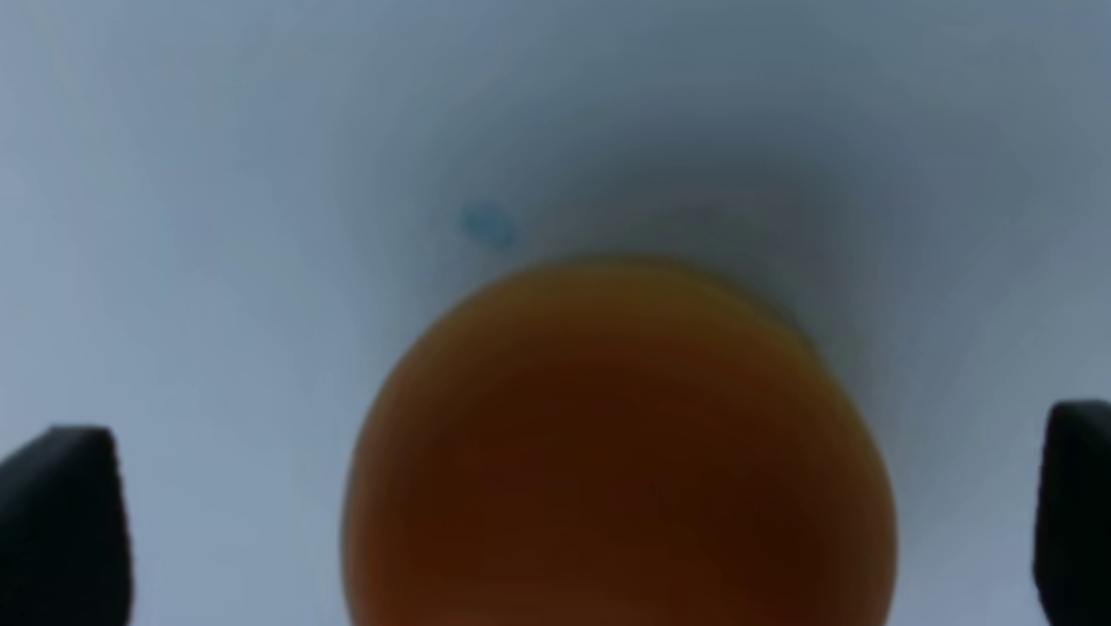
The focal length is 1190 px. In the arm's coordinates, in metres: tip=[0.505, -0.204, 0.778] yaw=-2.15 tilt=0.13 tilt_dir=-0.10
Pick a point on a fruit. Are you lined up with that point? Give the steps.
Fruit: at (618, 464)
Going straight down, the gripper lands at: (588, 419)
Gap right in the picture ≈ 0.003 m
Gap up in the picture ≈ -0.004 m
Picture right, in the arm's axes = (cos(yaw), sin(yaw)) = (cos(-2.15), sin(-2.15)) = (-0.547, -0.837)
Picture up, in the arm's axes = (-sin(yaw), cos(yaw)) = (0.837, -0.547)
Move = gap right × picture right + gap up × picture up = 0.003 × (-0.547, -0.837) + (-0.004) × (0.837, -0.547) = (-0.005, 0.000) m
Target = tip + move = (0.505, -0.204) + (-0.005, 0.000) = (0.500, -0.204) m
Length of the move = √((-0.005)² + 0.000²) = 0.005 m
Lined up (within 0.02 m)? 0.005 < 0.02, so yes
